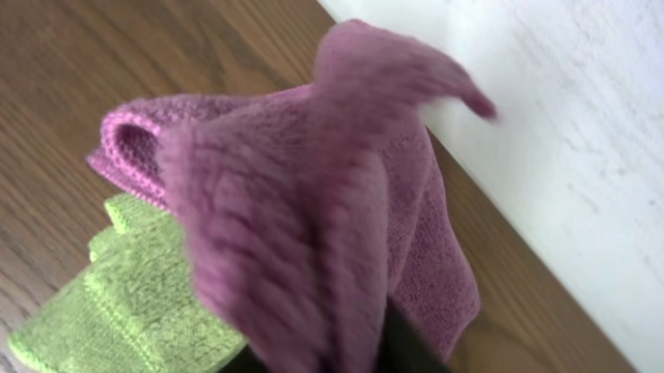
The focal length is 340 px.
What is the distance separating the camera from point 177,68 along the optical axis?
22.7cm

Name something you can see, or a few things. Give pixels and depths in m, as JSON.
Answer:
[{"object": "folded yellow-green cloth", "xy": [123, 300], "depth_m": 0.129}, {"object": "white wall", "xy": [549, 123], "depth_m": 0.242}]

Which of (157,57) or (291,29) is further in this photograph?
(291,29)

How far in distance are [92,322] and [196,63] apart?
0.173m

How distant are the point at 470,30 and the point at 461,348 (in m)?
0.234

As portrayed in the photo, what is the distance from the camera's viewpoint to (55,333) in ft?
0.422

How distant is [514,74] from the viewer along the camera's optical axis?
0.773 ft

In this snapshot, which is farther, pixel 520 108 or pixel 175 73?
pixel 520 108

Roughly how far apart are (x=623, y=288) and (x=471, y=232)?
0.140 meters

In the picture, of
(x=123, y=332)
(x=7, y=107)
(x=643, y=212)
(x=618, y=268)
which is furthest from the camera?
(x=618, y=268)

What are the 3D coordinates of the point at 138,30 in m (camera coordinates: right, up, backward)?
(-0.132, 0.106, -0.224)

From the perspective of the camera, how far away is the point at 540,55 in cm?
21.9

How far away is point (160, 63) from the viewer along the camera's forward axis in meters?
0.224

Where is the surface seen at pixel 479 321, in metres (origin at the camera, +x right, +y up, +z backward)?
(0.115, -0.106, -0.264)

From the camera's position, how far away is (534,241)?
0.303 metres

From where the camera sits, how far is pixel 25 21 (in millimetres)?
203

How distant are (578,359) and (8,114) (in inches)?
17.79

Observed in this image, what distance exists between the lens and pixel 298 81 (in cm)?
25.6
